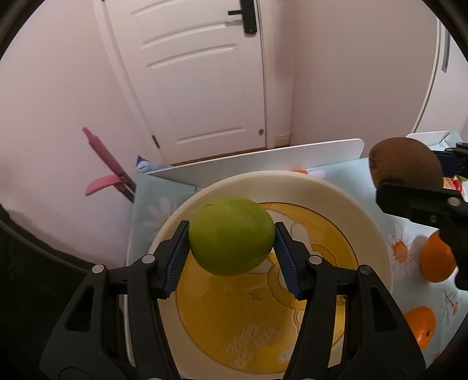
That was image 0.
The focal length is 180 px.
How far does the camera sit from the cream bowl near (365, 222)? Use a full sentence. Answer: The cream bowl near (365, 222) sits 121 mm from the camera.
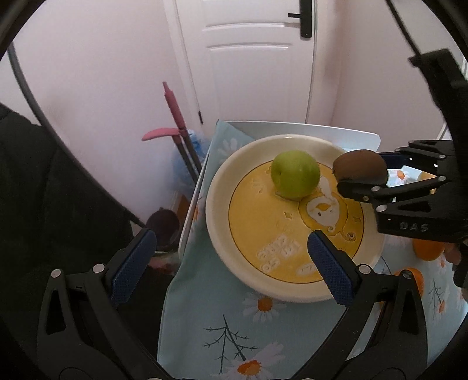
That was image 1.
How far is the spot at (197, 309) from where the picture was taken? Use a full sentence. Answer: The spot at (197, 309) appears at a camera distance of 137 mm.
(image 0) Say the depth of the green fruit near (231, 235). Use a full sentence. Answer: From where the picture was taken, the green fruit near (231, 235) is about 86 mm away.
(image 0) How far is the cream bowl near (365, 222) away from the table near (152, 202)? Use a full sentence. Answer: The segment joining the cream bowl near (365, 222) and the table near (152, 202) has a length of 194 mm.
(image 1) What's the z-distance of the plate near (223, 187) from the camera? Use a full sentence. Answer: The distance between the lens and the plate near (223, 187) is 195 mm.
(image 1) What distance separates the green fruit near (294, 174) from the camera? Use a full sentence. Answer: The distance between the lens and the green fruit near (294, 174) is 165 mm.
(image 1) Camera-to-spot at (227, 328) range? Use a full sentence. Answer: The photo places the spot at (227, 328) at a depth of 125 mm.
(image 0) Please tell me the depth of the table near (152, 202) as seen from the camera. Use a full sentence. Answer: The table near (152, 202) lies at roughly 156 mm from the camera.
